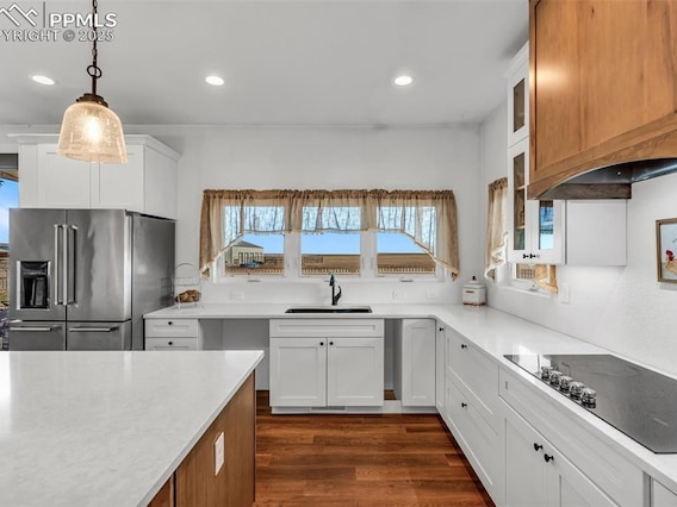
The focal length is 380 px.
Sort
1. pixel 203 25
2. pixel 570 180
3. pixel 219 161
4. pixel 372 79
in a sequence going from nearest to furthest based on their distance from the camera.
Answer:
pixel 570 180 < pixel 203 25 < pixel 372 79 < pixel 219 161

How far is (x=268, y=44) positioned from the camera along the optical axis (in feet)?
7.48

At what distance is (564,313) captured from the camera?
229 cm

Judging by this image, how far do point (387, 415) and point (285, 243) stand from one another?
187 cm

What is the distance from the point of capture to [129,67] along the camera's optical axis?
2585mm

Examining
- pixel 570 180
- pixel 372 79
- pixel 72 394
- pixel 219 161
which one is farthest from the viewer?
pixel 219 161

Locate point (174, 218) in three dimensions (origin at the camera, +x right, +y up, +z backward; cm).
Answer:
(-160, 34, -382)

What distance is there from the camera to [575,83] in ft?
4.79

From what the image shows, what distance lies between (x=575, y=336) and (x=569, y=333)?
0.06 meters

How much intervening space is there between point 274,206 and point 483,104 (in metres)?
2.08

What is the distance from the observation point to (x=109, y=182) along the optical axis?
3183mm

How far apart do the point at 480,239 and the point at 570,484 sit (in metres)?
2.73

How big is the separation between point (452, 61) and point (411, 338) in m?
2.08

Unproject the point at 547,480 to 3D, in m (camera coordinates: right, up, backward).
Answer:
(0.77, -0.83, -1.39)

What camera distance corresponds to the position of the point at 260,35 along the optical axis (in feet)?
7.15

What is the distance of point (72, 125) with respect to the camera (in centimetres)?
158

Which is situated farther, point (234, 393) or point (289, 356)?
point (289, 356)

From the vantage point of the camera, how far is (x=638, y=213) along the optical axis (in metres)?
1.73

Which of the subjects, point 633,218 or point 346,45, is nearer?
point 633,218

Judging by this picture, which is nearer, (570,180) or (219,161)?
(570,180)

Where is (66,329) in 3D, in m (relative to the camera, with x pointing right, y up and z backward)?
(-2.11, -0.59, -3.04)

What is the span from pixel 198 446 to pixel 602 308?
1.98 m

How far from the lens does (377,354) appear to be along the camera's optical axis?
319cm
